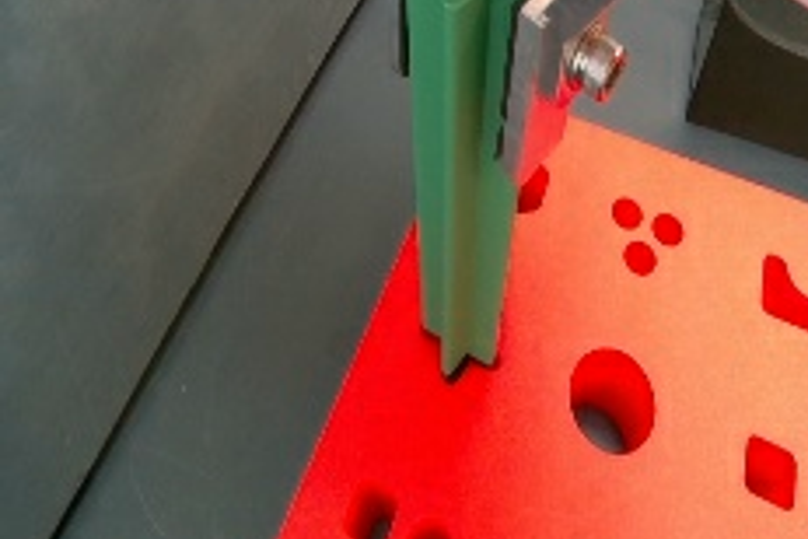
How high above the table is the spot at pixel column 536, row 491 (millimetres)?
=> The spot at pixel column 536, row 491 is 49 mm above the table.
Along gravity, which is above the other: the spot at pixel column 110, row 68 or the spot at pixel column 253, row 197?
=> Of the spot at pixel column 110, row 68 and the spot at pixel column 253, row 197, the spot at pixel column 110, row 68 is higher.
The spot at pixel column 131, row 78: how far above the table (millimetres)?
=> The spot at pixel column 131, row 78 is 71 mm above the table.
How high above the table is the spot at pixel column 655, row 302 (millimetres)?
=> Relative to the table, the height of the spot at pixel column 655, row 302 is 49 mm.
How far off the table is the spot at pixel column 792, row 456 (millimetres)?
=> The spot at pixel column 792, row 456 is 48 mm above the table.
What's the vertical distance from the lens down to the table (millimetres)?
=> The lens's height over the table is 280 mm.
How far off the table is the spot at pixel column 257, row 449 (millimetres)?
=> The spot at pixel column 257, row 449 is 0 mm above the table.
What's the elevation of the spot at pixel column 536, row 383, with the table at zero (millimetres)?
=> The spot at pixel column 536, row 383 is 49 mm above the table.
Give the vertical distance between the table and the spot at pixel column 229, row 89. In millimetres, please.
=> Measured up from the table, the spot at pixel column 229, row 89 is at 37 mm.
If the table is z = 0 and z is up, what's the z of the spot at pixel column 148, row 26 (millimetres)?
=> The spot at pixel column 148, row 26 is 78 mm above the table.
